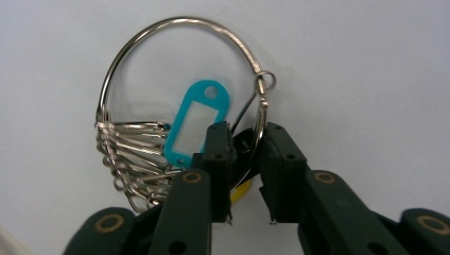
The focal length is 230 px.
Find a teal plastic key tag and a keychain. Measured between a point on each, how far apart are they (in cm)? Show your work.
Teal plastic key tag: at (205, 104), depth ≈ 11.1 cm
Keychain: at (144, 147), depth ≈ 12.2 cm
Difference in the image plane ≈ 3.9 cm
Depth difference = 12.2 - 11.1 = 1.1 cm
Total distance = √(difference in the image plane² + depth difference²) = √(3.9² + 1.1²) = 4.1 cm
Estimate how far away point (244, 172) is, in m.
0.101
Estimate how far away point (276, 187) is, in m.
0.073
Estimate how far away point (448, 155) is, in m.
0.103
